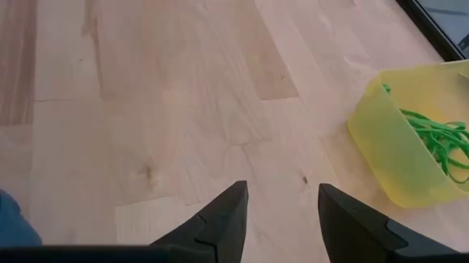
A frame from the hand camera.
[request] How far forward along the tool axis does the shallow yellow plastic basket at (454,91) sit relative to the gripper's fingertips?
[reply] 0.246 metres or so.
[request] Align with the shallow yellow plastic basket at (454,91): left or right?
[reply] I'm going with right.
